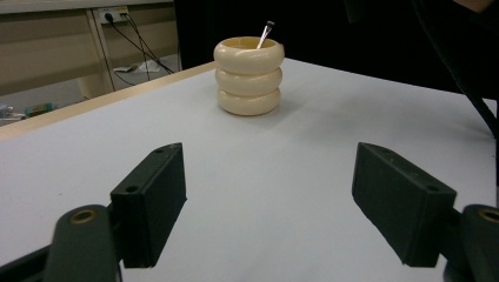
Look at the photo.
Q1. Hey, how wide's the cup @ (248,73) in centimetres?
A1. Approx. 10cm.

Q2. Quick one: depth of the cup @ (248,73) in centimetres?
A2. Approx. 35cm.

